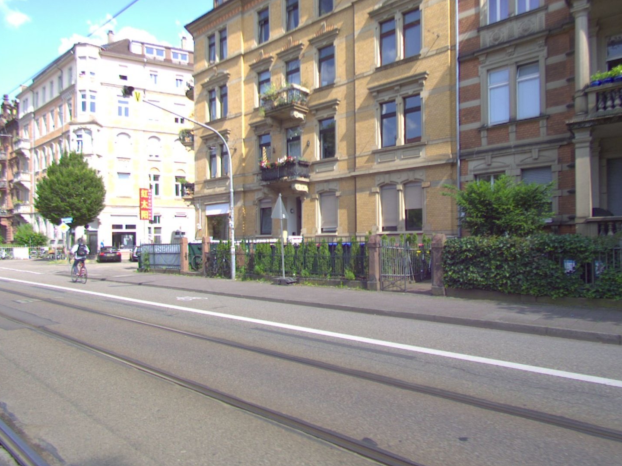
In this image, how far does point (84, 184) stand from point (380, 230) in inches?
1084

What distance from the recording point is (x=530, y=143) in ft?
49.8

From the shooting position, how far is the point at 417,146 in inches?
707

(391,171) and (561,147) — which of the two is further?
(391,171)

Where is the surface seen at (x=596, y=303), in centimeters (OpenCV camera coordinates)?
(586, 140, 880)

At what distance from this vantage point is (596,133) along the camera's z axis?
1297 cm

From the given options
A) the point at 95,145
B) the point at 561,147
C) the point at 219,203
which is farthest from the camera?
the point at 95,145

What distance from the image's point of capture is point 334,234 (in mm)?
21440

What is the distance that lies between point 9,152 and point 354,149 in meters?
56.9

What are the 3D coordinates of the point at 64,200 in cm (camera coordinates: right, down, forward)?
(-1982, -253, 3479)

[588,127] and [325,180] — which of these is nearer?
[588,127]

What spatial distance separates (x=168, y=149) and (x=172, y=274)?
28732mm

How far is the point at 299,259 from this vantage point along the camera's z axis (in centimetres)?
1499

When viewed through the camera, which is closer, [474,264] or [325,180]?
[474,264]

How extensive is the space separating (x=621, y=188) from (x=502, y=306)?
751 cm

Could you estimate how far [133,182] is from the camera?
142 feet

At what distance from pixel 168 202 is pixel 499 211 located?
38426 millimetres

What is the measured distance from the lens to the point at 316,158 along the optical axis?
22.0 metres

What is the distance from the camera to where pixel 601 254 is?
886 cm

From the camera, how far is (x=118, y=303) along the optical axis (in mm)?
11455

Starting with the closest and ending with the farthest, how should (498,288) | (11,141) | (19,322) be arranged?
(19,322) → (498,288) → (11,141)

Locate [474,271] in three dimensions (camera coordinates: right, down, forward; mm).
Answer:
(3934, 909, 10376)

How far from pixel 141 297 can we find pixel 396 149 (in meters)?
11.7
